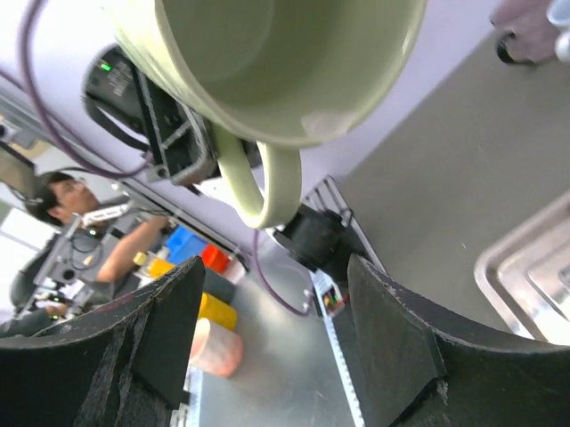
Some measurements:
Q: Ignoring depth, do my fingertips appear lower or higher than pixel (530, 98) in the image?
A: In the image, the fingertips appear lower than pixel (530, 98).
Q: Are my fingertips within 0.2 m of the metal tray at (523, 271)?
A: Nope
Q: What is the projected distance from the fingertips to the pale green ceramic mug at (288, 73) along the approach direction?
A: Around 5.4 cm forward.
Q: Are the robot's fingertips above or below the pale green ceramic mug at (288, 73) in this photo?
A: The robot's fingertips appear below the pale green ceramic mug at (288, 73) in the photo.
